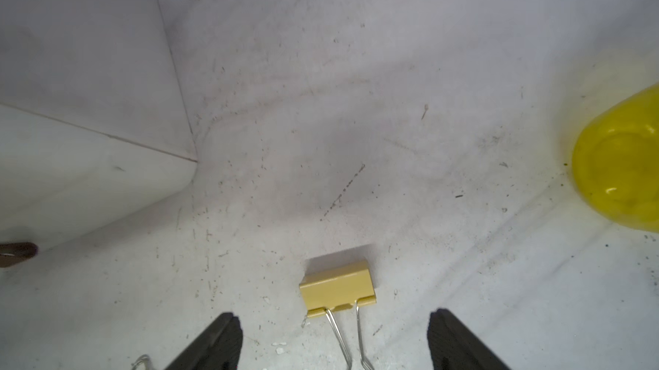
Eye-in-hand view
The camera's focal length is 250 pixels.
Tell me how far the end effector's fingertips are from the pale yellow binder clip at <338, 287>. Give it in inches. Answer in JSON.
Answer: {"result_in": 3.3}
